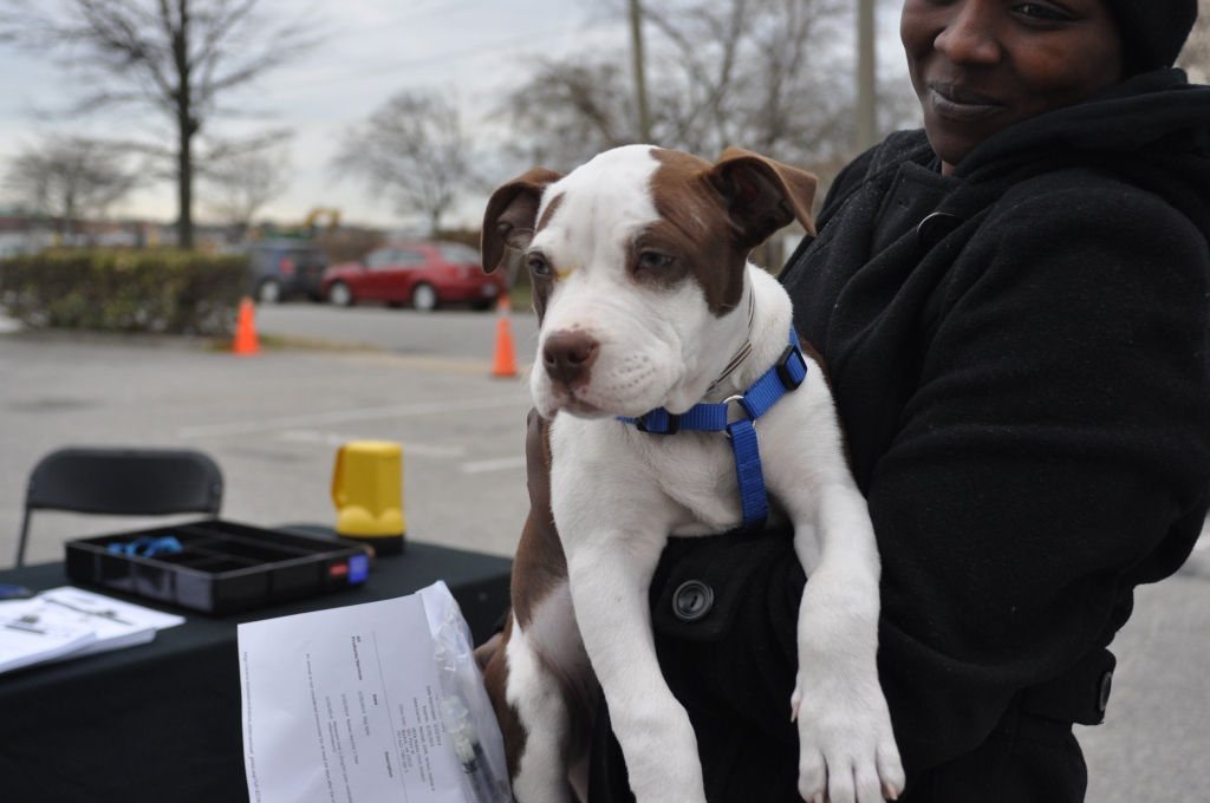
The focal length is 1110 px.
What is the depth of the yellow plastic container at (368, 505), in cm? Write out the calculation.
Edge pixels: (373, 440), (378, 554)
True size ≈ 36.5 cm
Size in the image = sqrt((378 - 373)^2 + (554 - 440)^2) = 114 px
Distance from the camera = focal length * true size / size in the image = 1110 * 36.5 / 114 = 355.4 cm
